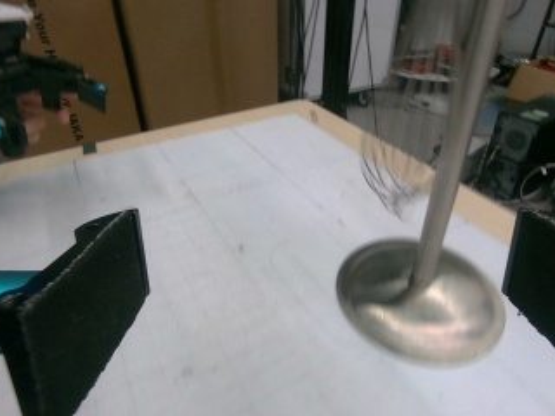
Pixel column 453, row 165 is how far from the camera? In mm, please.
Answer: 265 mm from the camera.
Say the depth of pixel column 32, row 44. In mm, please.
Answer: Looks like 1614 mm.
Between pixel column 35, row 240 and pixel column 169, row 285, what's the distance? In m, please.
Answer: approx 0.180 m
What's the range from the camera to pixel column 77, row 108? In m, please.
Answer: I'd estimate 1.816 m.
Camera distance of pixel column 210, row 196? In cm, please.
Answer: 48.7 cm from the camera.
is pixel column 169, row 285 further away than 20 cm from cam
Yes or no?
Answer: yes
